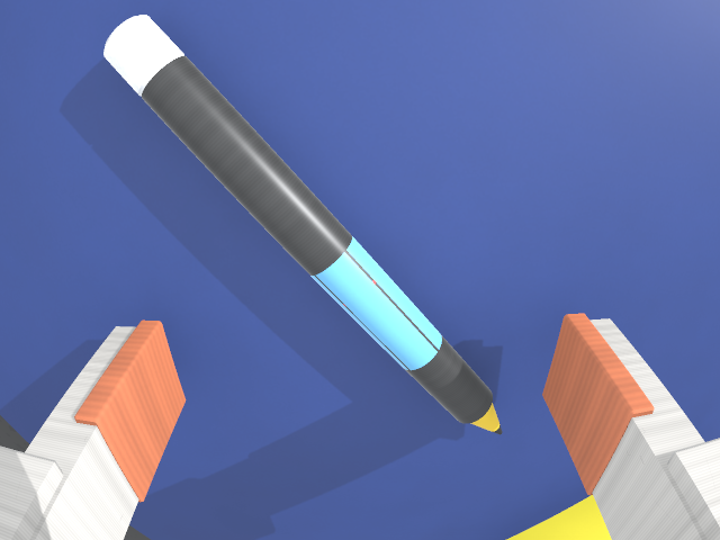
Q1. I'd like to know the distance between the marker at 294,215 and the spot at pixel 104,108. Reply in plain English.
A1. Roughly 54mm in a straight line.

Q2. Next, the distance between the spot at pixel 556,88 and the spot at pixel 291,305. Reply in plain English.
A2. It's about 83mm.

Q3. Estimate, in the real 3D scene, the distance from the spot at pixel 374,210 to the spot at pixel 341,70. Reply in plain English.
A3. My estimate is 32mm.

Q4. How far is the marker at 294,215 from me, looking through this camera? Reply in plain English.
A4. It's 84mm away.

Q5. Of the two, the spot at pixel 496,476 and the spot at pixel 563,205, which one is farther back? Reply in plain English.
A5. Farther: the spot at pixel 496,476

